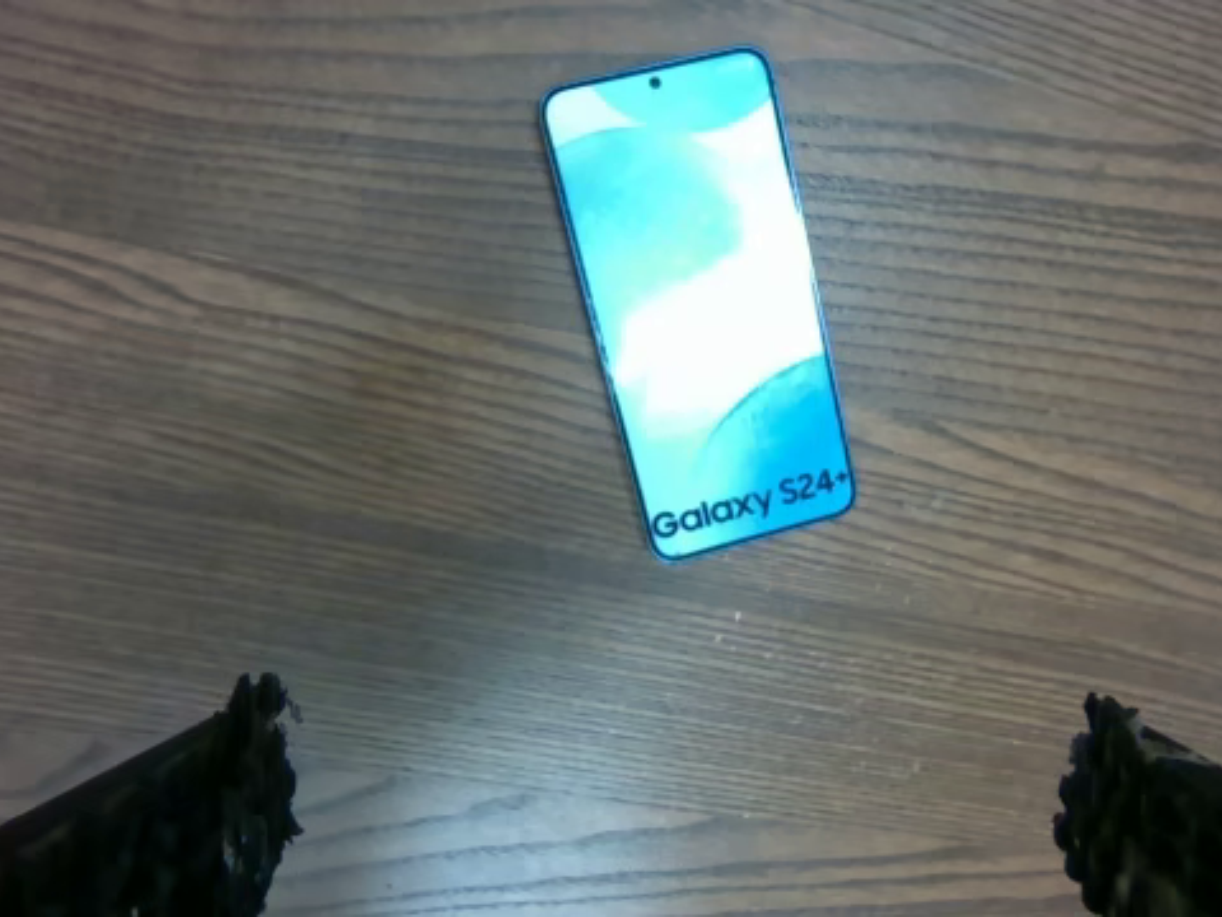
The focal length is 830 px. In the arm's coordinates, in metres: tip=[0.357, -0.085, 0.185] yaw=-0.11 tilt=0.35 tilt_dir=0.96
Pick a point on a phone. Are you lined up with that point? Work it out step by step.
Phone: at (668, 151)
Going straight down, the gripper lands at: (588, 476)
Error right in the image ≈ 0.025 m
Error up in the image ≈ 0.106 m
Image right, in the arm's axes = (cos(yaw), sin(yaw)) = (cos(-0.11), sin(-0.11)) = (0.994, -0.110)
Image up, in the arm's axes = (-sin(yaw), cos(yaw)) = (0.110, 0.994)
Move = error right × image right + error up × image up = 0.025 × (0.994, -0.110) + 0.106 × (0.110, 0.994) = (0.037, 0.103) m
Goal = tip + move = (0.357, -0.085) + (0.037, 0.103) = (0.394, 0.018) m
Length of the move = √(0.037² + 0.103²) = 0.109 m
Lined up (within 0.02 m)? 0.109 ≥ 0.02, so no
